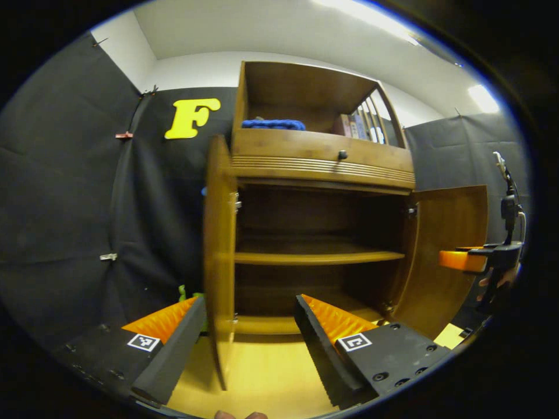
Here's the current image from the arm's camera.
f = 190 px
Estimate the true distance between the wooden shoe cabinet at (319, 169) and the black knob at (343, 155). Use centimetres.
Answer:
7.6
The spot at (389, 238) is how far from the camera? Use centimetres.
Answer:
58.1
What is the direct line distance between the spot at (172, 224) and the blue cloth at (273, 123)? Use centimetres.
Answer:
68.3
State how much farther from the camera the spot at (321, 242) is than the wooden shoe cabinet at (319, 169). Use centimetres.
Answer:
27.1
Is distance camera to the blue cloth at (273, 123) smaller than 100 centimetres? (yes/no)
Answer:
Yes.
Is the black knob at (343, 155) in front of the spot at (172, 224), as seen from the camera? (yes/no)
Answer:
Yes.
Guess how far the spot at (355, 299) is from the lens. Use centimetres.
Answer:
67.7
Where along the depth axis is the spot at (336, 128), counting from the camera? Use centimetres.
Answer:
80.4
